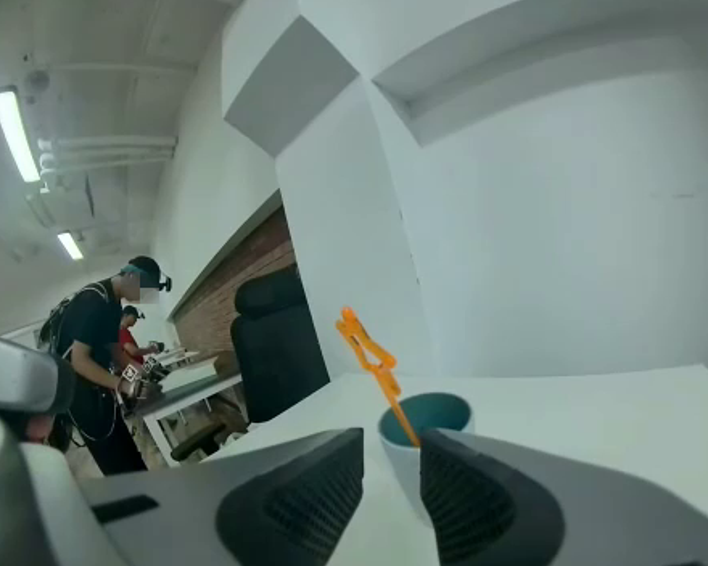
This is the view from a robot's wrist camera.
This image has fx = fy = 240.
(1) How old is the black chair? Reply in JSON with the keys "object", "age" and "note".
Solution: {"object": "black chair", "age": null, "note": "I can't tell the chair's age from a photo."}
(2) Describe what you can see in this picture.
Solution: Between two dark gripper fingers, an orange object leans out of a cup on a white table, with a black chair and people working at desks in the background on the left.
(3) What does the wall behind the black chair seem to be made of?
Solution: The reddish-brown part of it looks like brick.
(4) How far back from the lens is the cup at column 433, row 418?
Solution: 195 millimeters
